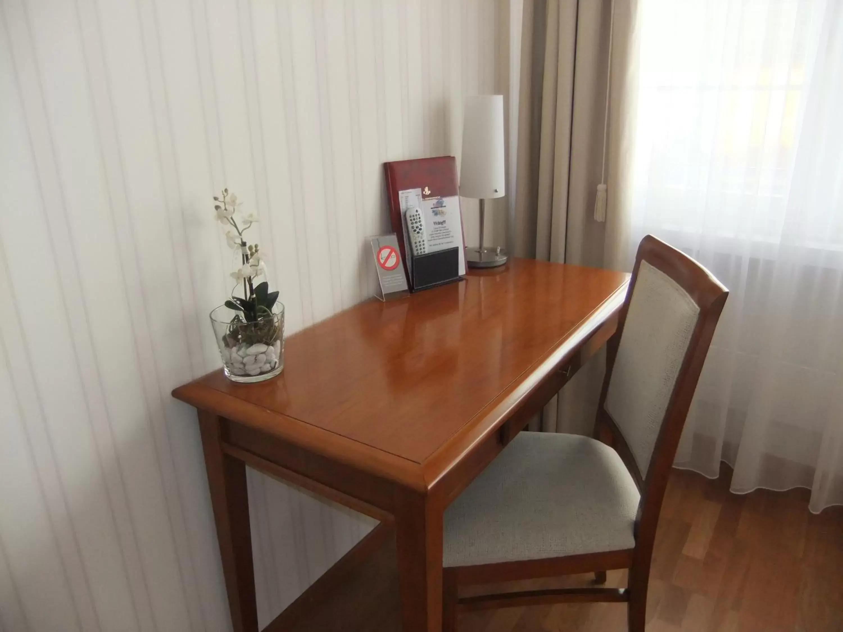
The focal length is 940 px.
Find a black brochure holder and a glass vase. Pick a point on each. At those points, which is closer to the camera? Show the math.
Black brochure holder: pixel (436, 269), depth ≈ 216.0 cm
Glass vase: pixel (249, 344), depth ≈ 167.8 cm
Compare the depths: 167.8 < 216.0
Answer: glass vase
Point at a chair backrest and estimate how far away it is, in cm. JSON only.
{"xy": [657, 364], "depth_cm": 171.7}
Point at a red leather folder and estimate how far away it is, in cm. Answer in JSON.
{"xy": [418, 179], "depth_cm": 214.2}
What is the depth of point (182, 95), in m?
1.62
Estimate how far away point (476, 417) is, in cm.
157.7
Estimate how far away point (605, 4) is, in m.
2.26
